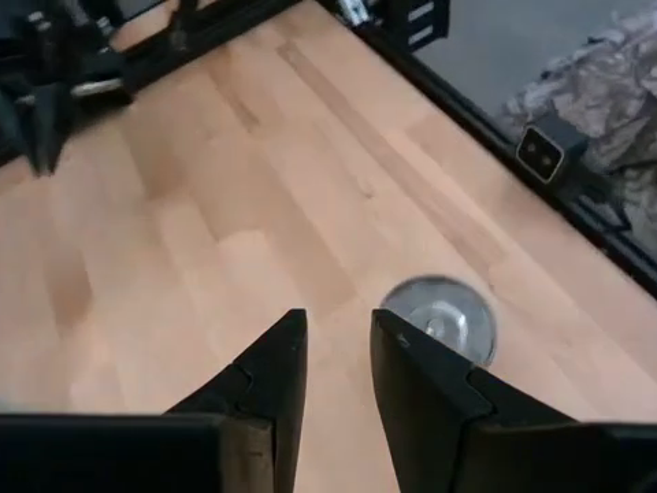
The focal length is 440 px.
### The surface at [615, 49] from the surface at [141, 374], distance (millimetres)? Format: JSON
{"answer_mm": 769}

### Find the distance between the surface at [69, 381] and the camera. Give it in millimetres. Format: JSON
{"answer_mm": 409}

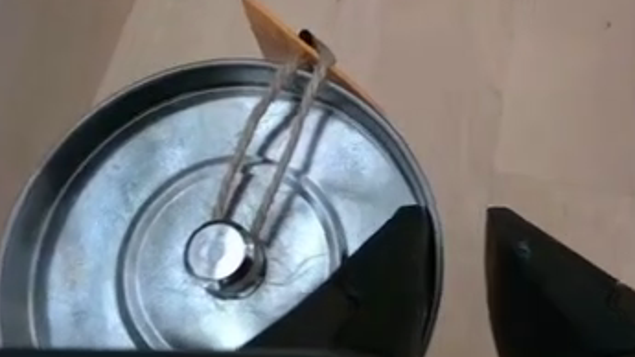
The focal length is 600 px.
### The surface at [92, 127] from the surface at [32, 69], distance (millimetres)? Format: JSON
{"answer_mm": 123}

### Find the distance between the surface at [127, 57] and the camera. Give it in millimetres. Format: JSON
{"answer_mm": 218}

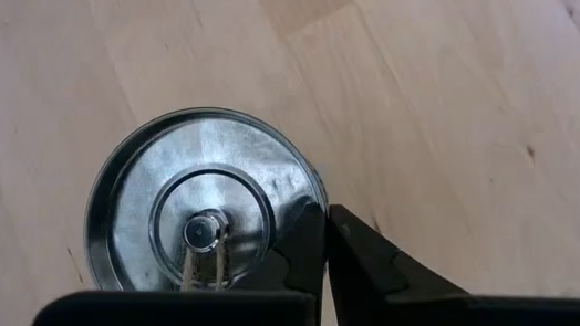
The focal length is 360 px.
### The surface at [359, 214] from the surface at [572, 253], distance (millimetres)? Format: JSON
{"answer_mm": 108}

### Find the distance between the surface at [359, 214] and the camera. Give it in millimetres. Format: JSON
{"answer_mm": 192}

